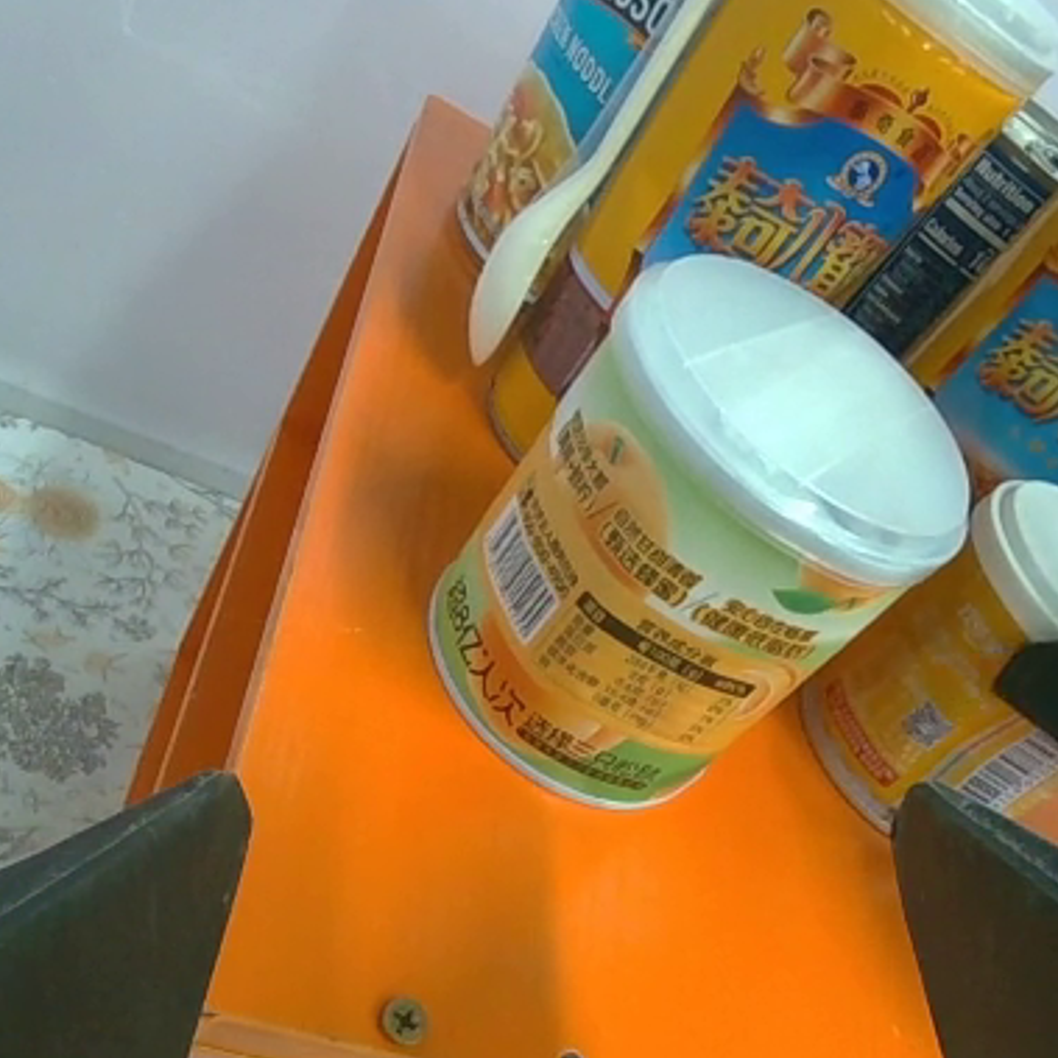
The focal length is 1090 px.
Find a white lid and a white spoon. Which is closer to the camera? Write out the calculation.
White lid: pixel (780, 403), depth ~ 18.0 cm
White spoon: pixel (531, 235), depth ~ 25.8 cm
Comparison: 18.0 < 25.8
Closer: white lid
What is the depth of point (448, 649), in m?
0.225
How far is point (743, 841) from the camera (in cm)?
24.5
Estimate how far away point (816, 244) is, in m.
0.227
